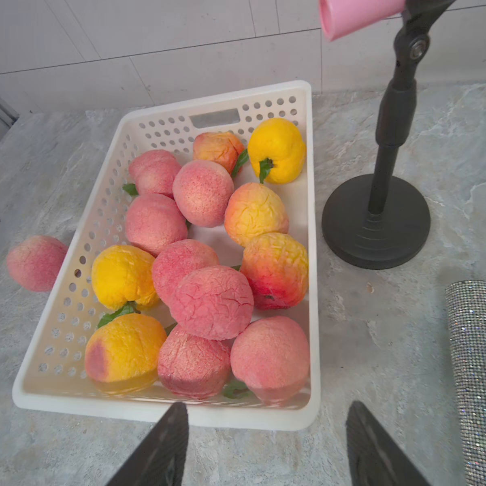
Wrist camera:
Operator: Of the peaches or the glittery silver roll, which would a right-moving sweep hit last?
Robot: the glittery silver roll
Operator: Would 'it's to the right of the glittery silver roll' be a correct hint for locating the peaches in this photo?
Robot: no
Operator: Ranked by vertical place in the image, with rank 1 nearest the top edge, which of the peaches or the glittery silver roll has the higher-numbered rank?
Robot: the glittery silver roll
